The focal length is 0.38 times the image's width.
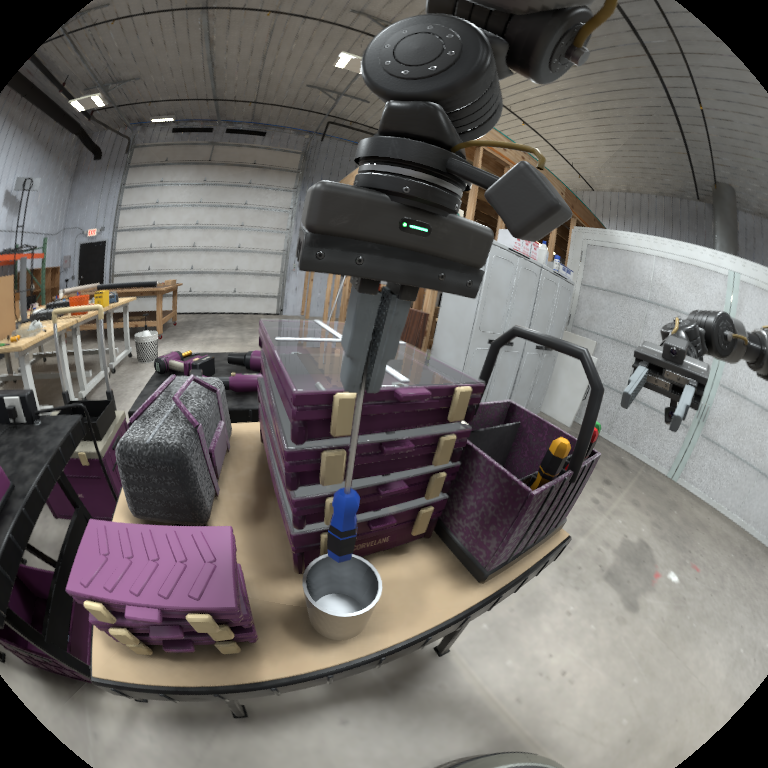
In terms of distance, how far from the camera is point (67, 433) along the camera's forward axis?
1.457 feet

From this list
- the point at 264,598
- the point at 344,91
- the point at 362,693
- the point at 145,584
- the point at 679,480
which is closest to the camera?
the point at 145,584

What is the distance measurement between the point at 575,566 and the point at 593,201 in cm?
877.2

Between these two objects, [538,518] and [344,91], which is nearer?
[538,518]

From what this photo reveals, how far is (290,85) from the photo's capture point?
3.36 m

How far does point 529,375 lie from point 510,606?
7.970ft

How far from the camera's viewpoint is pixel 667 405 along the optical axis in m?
2.15

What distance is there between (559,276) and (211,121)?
8.61 m

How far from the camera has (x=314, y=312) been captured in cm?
787.0

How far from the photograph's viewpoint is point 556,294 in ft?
8.70

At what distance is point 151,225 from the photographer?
4785 mm

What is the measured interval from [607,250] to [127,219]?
9.69m

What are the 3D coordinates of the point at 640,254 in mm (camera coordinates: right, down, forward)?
(3069, -1549, 2260)

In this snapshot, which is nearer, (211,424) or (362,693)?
(211,424)

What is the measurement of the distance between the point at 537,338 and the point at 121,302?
390.4cm

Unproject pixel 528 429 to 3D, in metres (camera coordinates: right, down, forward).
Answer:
(0.323, 0.102, 0.589)

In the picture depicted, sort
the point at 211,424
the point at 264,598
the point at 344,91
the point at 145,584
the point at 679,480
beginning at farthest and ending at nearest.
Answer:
the point at 344,91
the point at 679,480
the point at 211,424
the point at 264,598
the point at 145,584

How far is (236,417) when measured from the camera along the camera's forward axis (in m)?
0.81

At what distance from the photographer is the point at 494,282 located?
2.17 metres

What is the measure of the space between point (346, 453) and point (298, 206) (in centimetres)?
812.1

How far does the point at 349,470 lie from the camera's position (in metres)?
0.23

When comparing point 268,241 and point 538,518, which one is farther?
point 268,241

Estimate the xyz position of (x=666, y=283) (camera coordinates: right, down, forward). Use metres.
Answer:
(3.204, -1.140, 2.032)
